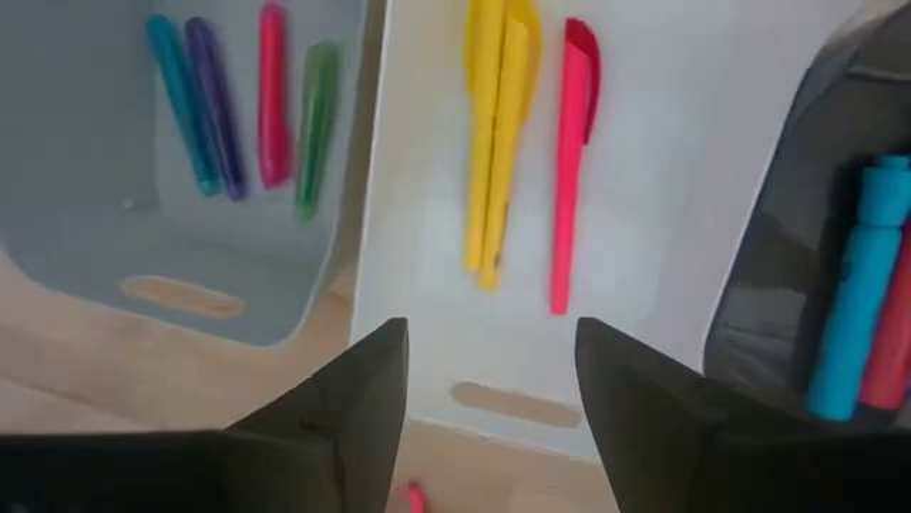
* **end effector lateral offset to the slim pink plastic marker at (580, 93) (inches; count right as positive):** 1.9
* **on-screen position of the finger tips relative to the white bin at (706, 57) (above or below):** below
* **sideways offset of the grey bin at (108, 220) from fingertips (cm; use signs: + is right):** -19.3
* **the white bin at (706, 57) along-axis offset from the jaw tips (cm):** 12.6
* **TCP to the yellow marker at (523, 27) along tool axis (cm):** 13.2
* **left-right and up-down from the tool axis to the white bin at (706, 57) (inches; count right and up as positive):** 4.0, 2.7
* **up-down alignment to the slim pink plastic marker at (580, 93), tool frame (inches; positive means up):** 2.1
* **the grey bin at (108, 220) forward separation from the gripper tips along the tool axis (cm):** 13.8
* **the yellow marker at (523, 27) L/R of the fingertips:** right
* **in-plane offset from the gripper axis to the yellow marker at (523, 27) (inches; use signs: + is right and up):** 0.8, 3.2
